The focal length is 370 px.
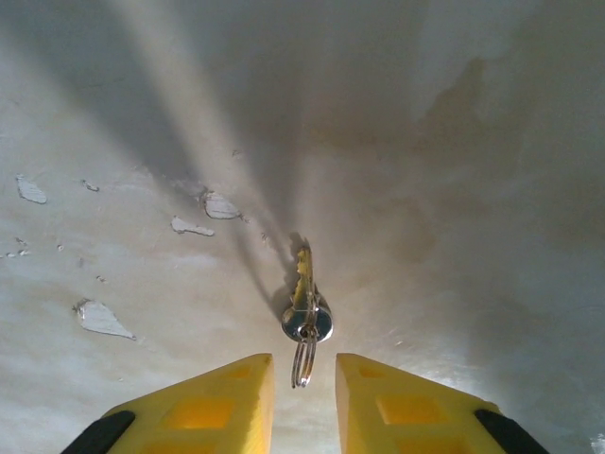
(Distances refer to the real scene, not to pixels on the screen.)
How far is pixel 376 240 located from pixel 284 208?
0.023 metres

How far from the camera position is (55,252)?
99 millimetres

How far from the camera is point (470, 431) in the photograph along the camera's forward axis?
0.058 meters

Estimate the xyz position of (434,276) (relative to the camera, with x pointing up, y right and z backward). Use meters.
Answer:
(-0.011, 0.032, -0.090)

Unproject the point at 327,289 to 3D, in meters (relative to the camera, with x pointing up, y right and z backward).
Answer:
(-0.015, 0.006, -0.096)

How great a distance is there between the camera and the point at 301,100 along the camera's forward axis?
0.073 m

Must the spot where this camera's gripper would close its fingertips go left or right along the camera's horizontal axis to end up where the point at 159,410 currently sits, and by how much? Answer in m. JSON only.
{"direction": "left", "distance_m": 0.026}

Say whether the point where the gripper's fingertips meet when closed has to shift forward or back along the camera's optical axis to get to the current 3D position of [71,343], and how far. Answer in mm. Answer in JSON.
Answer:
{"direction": "forward", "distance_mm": 24}

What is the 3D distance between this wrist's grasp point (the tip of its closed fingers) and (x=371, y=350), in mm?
22

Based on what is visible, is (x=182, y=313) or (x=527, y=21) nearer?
(x=527, y=21)

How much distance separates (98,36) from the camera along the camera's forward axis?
0.071 metres

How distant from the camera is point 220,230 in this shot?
9.0 centimetres

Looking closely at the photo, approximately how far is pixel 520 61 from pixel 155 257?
91 millimetres

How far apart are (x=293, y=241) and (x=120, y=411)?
0.049 meters

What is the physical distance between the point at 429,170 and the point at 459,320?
0.043 m

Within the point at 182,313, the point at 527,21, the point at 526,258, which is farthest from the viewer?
the point at 182,313

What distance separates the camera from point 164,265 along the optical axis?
9.7 centimetres

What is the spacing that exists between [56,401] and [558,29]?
180 millimetres

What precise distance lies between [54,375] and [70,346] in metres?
0.019

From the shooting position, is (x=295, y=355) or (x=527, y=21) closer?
(x=527, y=21)

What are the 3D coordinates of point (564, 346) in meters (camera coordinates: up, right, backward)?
(-0.031, 0.069, -0.097)

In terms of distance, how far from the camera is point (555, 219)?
8.0 centimetres

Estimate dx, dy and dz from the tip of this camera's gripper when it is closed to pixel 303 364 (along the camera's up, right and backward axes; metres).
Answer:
(-0.003, 0.000, -0.013)

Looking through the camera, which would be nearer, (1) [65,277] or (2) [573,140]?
(2) [573,140]

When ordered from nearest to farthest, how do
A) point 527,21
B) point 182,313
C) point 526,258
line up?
point 527,21, point 526,258, point 182,313

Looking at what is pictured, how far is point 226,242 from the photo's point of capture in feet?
0.301

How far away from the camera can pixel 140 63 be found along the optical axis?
0.073m
